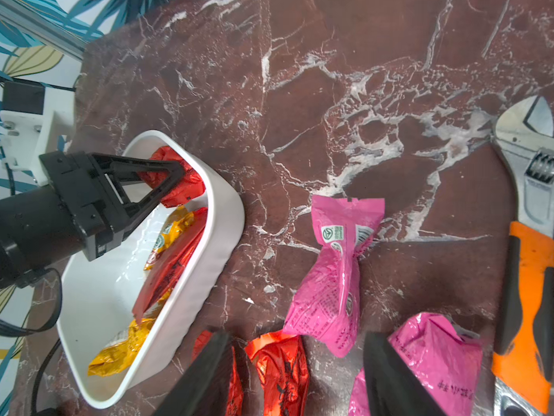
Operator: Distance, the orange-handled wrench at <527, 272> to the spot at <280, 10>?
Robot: 13.3 inches or so.
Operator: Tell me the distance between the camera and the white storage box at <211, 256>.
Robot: I'd say 10.0 inches.
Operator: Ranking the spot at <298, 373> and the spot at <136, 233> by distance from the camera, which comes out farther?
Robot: The spot at <136, 233> is farther.
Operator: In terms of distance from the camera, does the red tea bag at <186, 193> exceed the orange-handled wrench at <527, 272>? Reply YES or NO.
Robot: YES
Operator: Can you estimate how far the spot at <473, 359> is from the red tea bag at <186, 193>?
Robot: Estimated: 10.5 inches.
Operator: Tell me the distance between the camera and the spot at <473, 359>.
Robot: Roughly 6.3 inches from the viewpoint.
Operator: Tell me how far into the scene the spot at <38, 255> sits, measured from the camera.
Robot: Looks like 8.1 inches.
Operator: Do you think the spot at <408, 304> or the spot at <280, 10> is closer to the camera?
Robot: The spot at <408, 304> is nearer the lens.
